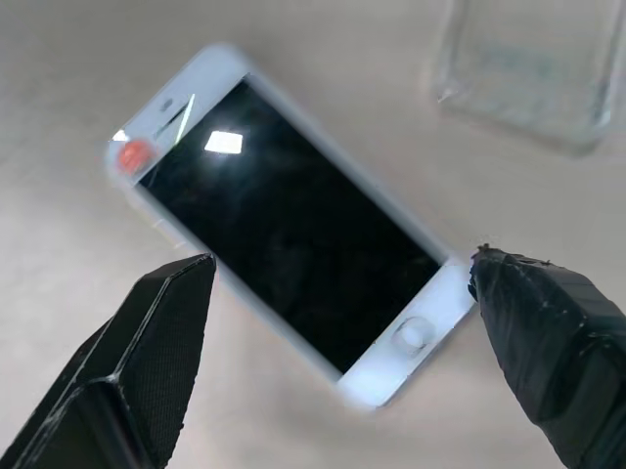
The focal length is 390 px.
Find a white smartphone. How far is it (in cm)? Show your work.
Position in the image: (229, 170)
Endpoints: (154, 98), (427, 355)
Size in the image = sqrt((427 - 154)^2 + (355 - 98)^2) = 375 px
Actual size ≈ 11.7 cm
Depth = focal length * actual size / size in the image = 390 * 11.7 / 375 = 12.2 cm
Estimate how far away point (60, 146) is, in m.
0.126
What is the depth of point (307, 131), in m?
0.123
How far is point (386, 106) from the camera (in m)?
0.127
